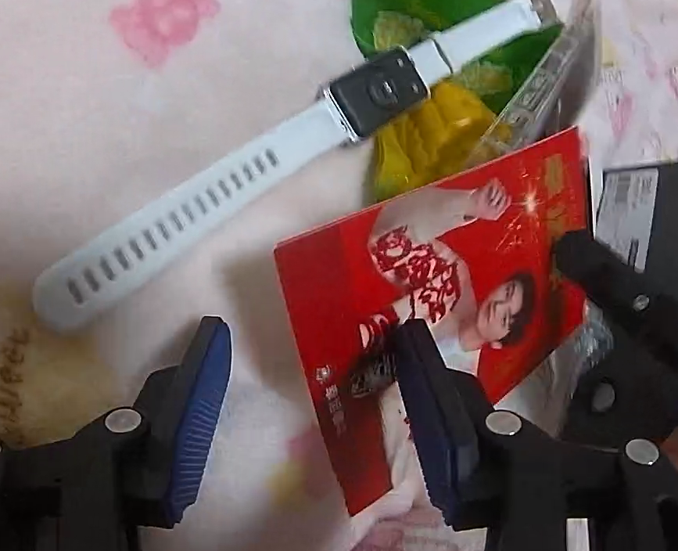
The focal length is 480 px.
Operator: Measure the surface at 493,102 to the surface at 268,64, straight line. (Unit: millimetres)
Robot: 113 millimetres
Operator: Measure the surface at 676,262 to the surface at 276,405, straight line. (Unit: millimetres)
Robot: 295 millimetres
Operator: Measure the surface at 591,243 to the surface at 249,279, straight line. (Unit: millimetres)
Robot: 122 millimetres
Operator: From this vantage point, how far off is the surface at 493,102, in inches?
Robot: 7.7 inches
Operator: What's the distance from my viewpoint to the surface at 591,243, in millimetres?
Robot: 160 millimetres
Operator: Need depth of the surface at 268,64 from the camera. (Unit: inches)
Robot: 5.0 inches
